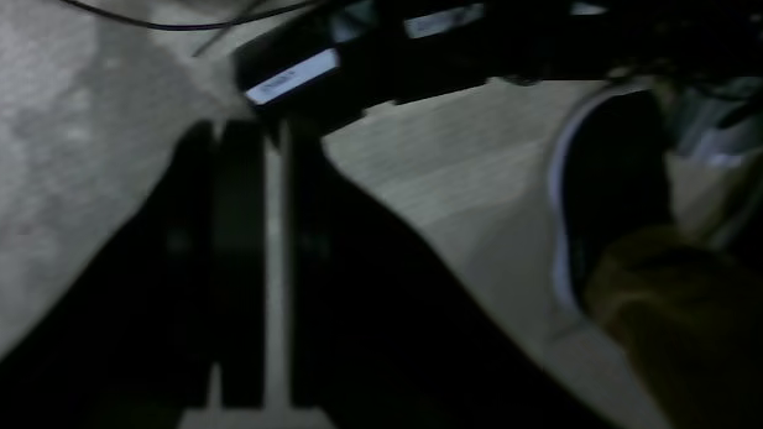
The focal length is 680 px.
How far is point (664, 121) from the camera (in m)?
0.669
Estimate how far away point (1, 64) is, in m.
0.554
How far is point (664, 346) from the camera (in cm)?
58.7
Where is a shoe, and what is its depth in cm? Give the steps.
Location: (609, 188)
Opposite edges: (546, 202), (669, 194)
Span in the image = √((669 − 546)² + (202 − 194)²) = 123 px
Actual span ≈ 12.1 cm
Distance from the camera = focal length × actual span / span in the image = 680 × 12.1 / 123 = 66.9 cm
